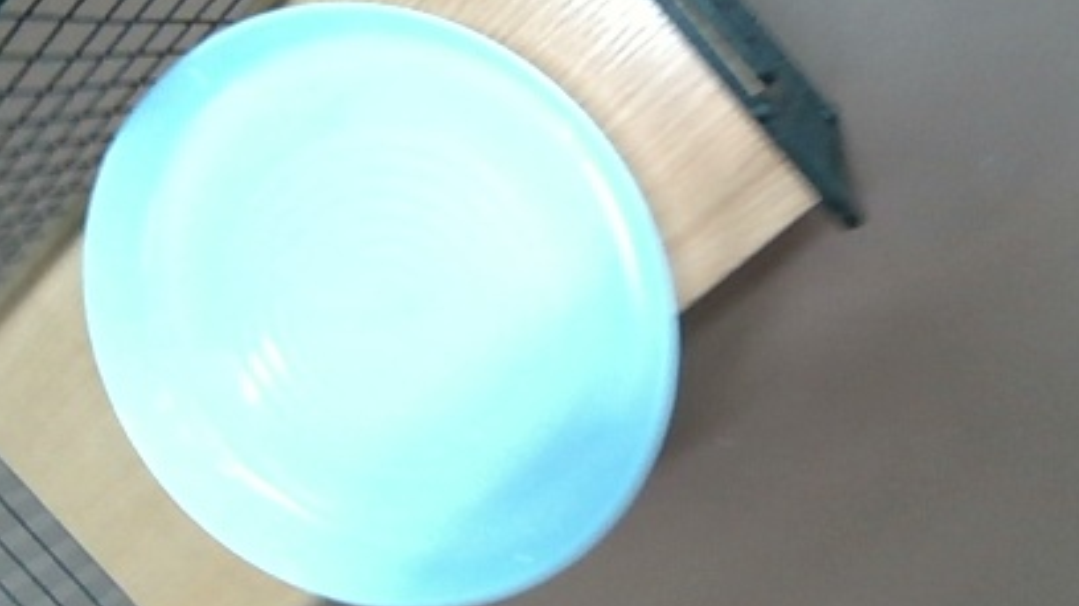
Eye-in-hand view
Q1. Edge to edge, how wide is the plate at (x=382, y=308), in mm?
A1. 191 millimeters

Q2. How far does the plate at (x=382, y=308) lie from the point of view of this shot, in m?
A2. 0.322 meters

